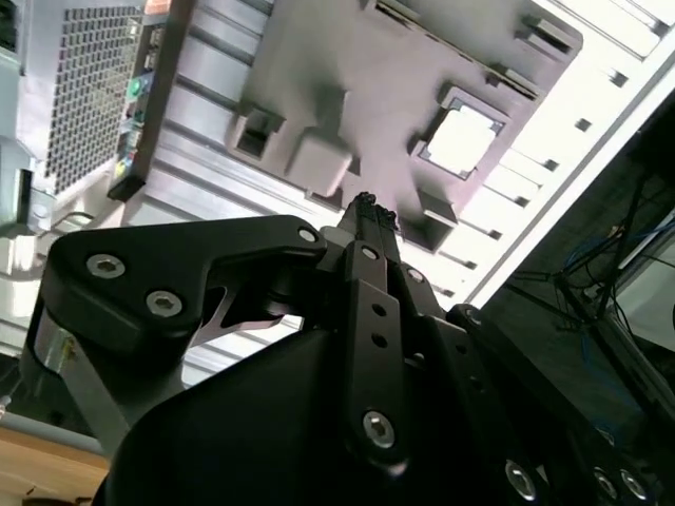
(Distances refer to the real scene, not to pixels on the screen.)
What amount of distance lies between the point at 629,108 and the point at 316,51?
25.7 centimetres

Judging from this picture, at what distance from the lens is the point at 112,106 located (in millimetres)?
281

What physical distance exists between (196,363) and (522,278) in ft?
3.95

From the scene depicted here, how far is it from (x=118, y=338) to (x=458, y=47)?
1.042 ft

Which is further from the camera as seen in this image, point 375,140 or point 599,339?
point 599,339

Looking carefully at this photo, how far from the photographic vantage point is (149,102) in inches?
13.10

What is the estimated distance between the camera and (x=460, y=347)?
9.4 centimetres

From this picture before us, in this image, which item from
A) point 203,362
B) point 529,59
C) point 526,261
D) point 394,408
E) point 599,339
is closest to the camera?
point 394,408

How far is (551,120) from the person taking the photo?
0.34 meters

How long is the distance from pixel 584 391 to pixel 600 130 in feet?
5.62

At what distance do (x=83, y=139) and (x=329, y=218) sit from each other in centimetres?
21.2

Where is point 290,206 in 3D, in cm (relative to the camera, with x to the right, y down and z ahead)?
(-4.3, -4.2, 39.7)

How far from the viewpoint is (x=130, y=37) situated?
0.854 feet

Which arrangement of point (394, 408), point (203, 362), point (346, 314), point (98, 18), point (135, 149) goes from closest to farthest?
point (394, 408) < point (346, 314) < point (98, 18) < point (135, 149) < point (203, 362)

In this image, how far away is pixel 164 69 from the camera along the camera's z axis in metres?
0.32

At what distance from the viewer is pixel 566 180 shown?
1.223 ft

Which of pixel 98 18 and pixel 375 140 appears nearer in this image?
pixel 98 18

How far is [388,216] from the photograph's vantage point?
16.3cm

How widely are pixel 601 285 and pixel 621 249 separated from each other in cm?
22.9

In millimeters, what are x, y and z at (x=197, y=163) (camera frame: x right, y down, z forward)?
(-125, -79, 378)

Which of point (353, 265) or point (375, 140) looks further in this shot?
point (375, 140)

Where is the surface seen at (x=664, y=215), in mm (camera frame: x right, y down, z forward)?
(1002, -108, 1258)

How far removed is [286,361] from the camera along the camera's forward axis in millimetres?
77
